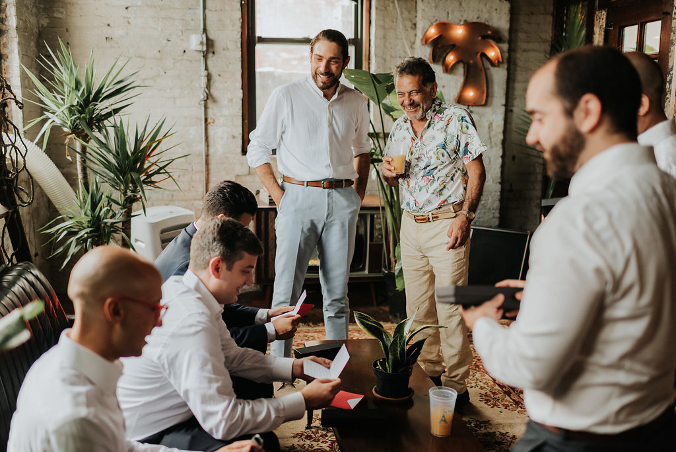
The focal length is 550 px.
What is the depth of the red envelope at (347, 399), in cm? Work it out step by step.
Edges: (330, 405), (364, 396)
Real size ≈ 12.3 cm
Size in pixels = √((364 − 330)² + (405 − 396)²) = 35 px
Distance = focal length × real size ÷ size in pixels = 550 × 12.3 ÷ 35 = 193.3 cm
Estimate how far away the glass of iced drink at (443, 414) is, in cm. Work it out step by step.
Edges: (443, 386), (443, 437)
Real size ≈ 16.4 cm
Size in pixels = 437 − 386 = 51 px
Distance = focal length × real size ÷ size in pixels = 550 × 16.4 ÷ 51 = 176.9 cm
